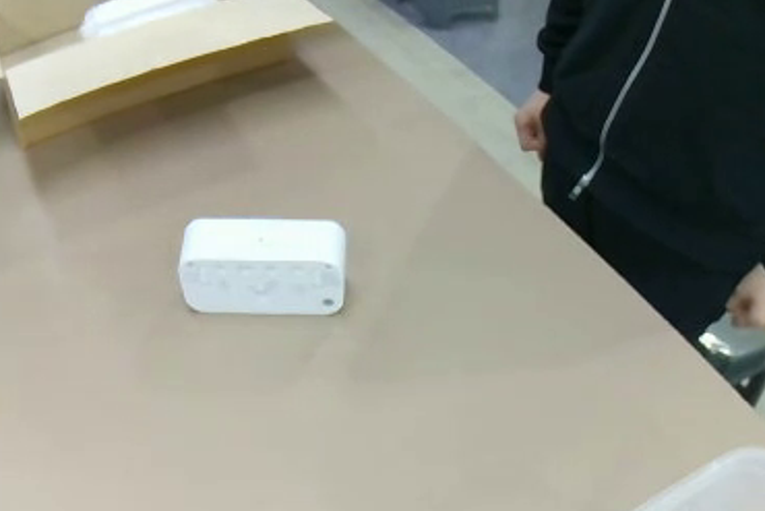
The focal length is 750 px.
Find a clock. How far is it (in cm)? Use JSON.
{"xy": [265, 265], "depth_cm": 57.9}
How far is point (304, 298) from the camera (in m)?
0.614
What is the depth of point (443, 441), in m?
0.576
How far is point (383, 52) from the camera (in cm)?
252.7
